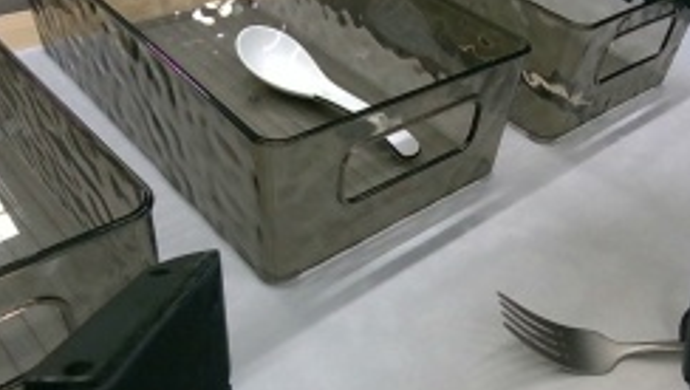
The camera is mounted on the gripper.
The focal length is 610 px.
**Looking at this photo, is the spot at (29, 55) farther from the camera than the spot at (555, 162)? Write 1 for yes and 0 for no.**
1

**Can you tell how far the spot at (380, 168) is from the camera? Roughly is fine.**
33 centimetres

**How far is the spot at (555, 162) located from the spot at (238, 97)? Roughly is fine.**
19 centimetres

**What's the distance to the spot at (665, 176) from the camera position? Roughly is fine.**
35 centimetres

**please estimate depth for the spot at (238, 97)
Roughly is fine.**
38 centimetres

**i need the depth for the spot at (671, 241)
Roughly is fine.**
30 centimetres

